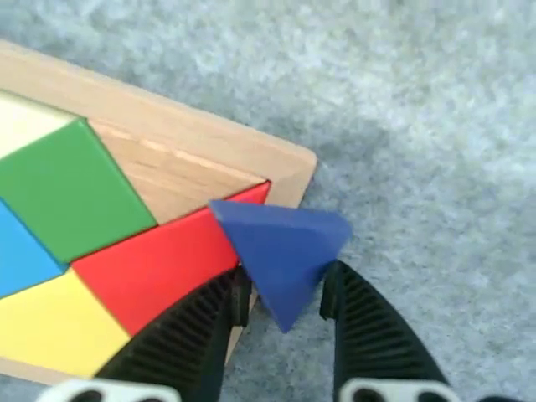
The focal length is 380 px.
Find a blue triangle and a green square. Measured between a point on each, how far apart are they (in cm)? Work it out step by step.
Blue triangle: pixel (306, 247), depth ≈ 10.6 cm
Green square: pixel (62, 182), depth ≈ 10.2 cm
Difference in the image plane ≈ 6.8 cm
Depth difference = 10.6 − 10.2 = 0.4 cm
Distance = √(difference in the image plane² + depth difference²) = √(6.8² + 0.4²) = 6.8 cm
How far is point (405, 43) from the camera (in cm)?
9.3
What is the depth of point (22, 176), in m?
0.10
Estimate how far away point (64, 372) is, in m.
0.14
